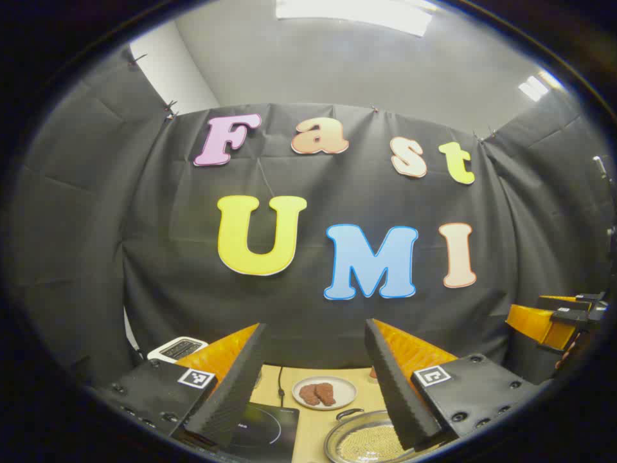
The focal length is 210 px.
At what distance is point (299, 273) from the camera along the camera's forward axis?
721mm

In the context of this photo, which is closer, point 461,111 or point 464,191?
point 464,191

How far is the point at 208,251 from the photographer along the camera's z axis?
2.383 feet

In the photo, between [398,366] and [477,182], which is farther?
[477,182]

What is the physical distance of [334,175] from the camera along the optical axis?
2.532 ft

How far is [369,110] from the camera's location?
31.90 inches

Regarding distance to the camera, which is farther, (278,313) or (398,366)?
(278,313)

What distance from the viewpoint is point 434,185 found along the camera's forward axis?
2.519ft

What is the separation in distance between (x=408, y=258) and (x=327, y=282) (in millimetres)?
332

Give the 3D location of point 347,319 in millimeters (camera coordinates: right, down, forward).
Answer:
(145, 374, 698)

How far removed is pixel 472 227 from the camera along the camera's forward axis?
28.87 inches

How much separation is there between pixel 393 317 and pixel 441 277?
27.6 centimetres

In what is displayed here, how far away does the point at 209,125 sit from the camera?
80.2 cm

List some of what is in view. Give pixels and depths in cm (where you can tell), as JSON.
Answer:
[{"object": "dark cord", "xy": [281, 386]}, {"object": "white toaster", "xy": [177, 348], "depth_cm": 46.9}, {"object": "pot", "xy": [367, 440]}, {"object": "small white plate", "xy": [324, 392]}, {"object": "thin dark loop handle", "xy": [349, 412]}, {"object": "cooktop", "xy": [264, 431]}]

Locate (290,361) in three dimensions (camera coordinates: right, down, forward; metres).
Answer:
(-0.077, 0.596, 0.672)

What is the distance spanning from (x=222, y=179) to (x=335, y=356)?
0.939 meters

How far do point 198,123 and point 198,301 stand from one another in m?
0.957

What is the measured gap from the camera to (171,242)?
28.71 inches
